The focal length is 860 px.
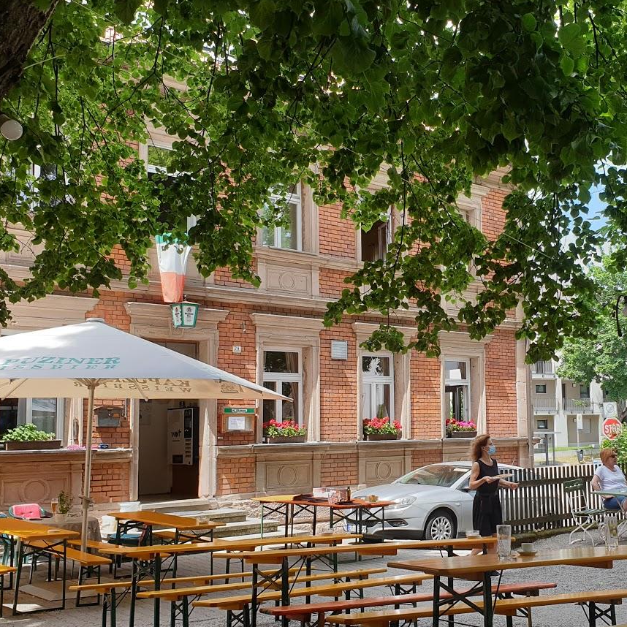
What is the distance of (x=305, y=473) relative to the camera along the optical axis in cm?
1636

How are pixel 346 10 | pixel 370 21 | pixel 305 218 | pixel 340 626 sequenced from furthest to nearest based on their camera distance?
pixel 305 218
pixel 340 626
pixel 370 21
pixel 346 10

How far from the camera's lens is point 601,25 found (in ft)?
21.5

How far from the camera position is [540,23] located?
411cm

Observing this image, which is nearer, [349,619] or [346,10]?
[346,10]

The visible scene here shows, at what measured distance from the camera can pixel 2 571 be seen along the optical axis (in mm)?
8299

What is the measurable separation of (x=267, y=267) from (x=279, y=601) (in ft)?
30.6

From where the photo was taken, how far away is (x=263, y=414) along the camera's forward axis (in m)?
16.2

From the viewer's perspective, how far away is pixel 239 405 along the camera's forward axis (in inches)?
608

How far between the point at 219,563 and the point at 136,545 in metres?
1.58

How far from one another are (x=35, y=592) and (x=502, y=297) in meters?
6.01

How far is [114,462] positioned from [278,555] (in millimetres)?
8131

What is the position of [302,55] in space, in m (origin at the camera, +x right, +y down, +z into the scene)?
(-0.07, -1.83, 6.10)

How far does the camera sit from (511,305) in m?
8.48

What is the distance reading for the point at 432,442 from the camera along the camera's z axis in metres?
18.3

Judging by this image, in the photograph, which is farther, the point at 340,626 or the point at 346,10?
the point at 340,626

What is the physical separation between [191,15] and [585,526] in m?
11.4

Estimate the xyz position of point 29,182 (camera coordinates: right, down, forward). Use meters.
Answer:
(-3.01, -1.39, 9.17)

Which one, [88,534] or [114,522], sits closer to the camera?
[88,534]

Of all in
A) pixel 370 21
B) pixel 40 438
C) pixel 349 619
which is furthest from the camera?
pixel 40 438

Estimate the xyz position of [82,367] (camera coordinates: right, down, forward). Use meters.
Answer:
(-2.18, 0.51, 8.14)

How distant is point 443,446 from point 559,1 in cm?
1534

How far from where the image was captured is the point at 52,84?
776cm
